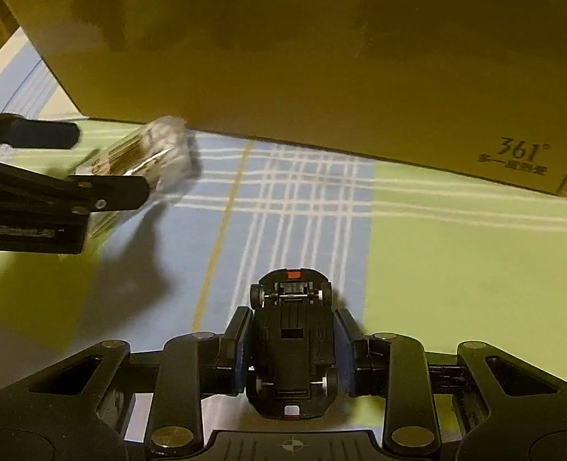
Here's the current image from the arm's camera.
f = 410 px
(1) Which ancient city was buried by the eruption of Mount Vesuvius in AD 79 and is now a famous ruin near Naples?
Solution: Pompeii.
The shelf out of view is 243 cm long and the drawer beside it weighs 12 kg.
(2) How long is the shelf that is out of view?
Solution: The shelf is 243 cm long.
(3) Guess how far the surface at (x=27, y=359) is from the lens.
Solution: ~19.1 cm
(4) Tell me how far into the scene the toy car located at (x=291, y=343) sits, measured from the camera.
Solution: ~13.2 cm
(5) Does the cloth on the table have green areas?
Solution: Yes, the cloth has green areas.
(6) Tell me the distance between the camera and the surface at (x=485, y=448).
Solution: ~5.1 cm
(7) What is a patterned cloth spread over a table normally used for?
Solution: It is normally used to cover and protect a table and to decorate it.
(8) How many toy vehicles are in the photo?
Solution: Just one.
